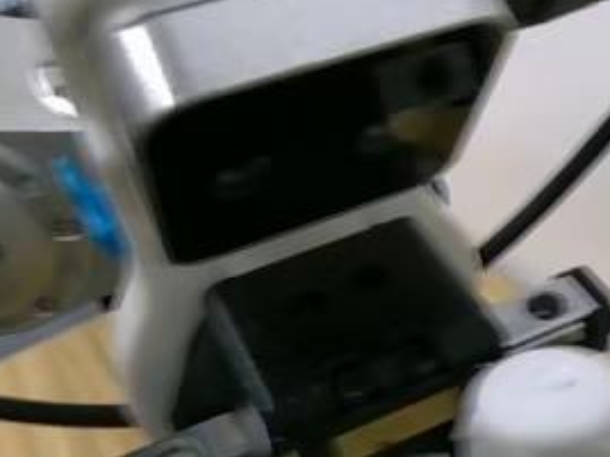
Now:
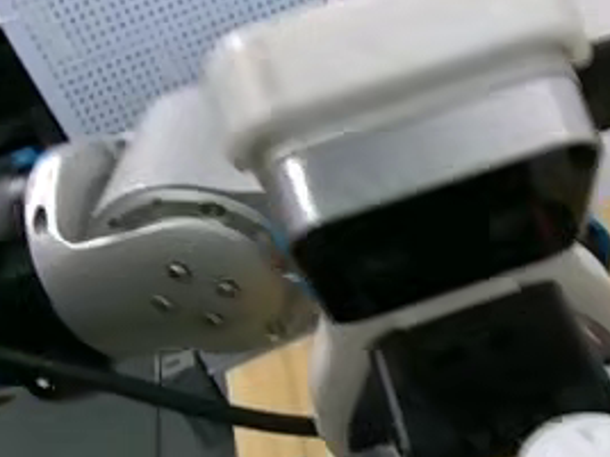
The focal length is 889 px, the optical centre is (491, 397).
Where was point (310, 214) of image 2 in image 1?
moved
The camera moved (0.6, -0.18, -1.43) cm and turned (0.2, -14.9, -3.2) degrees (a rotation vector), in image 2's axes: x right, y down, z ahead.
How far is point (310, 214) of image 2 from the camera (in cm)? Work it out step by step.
In image 1: it moved, so can't triangulate
Depth ≈ 10.7 cm
